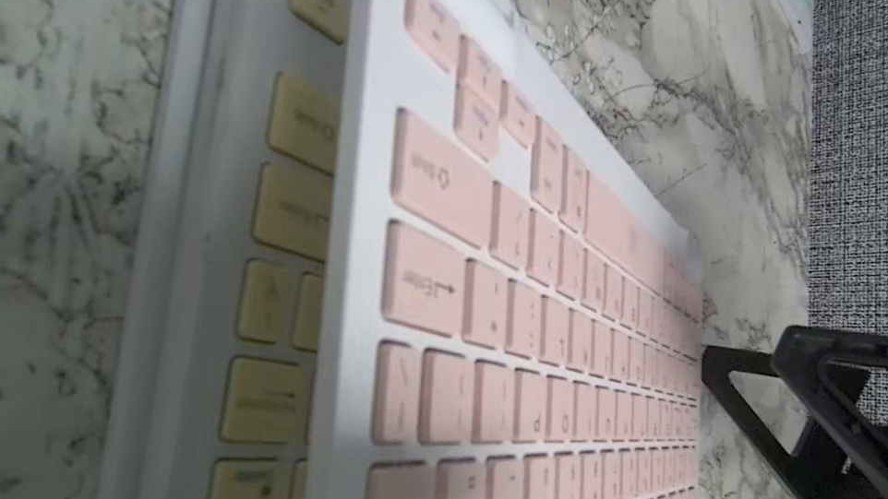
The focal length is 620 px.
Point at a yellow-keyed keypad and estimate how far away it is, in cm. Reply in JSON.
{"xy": [302, 112], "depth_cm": 11.8}
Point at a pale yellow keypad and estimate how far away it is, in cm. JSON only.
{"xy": [265, 388], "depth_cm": 11.4}
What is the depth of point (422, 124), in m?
0.10
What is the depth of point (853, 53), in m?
0.69
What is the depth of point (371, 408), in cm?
8.6
